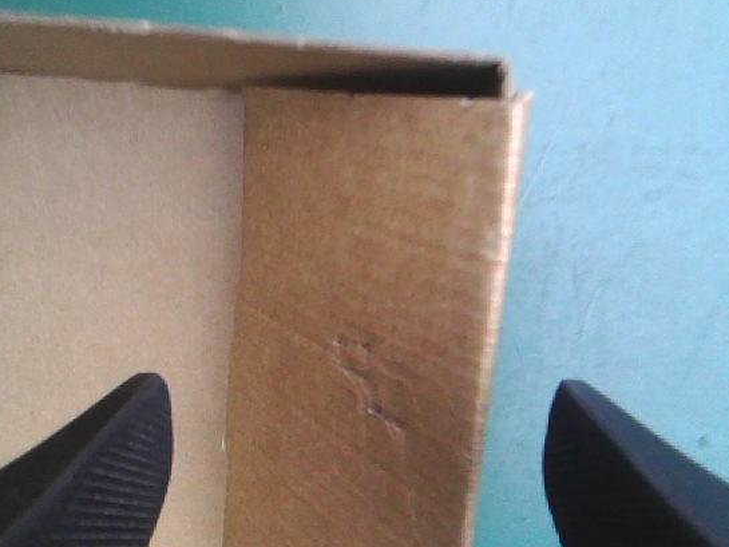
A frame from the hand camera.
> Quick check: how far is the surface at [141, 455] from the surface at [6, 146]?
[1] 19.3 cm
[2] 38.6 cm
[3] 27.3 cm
1
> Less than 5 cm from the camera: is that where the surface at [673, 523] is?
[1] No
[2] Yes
1
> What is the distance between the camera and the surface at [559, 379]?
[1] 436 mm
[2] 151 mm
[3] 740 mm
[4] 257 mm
4
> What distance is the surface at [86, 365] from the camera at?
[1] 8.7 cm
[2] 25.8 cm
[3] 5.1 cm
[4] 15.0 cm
2
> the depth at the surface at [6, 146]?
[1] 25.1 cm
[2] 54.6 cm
1
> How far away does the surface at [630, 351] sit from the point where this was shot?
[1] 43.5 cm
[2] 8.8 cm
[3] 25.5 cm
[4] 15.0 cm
3
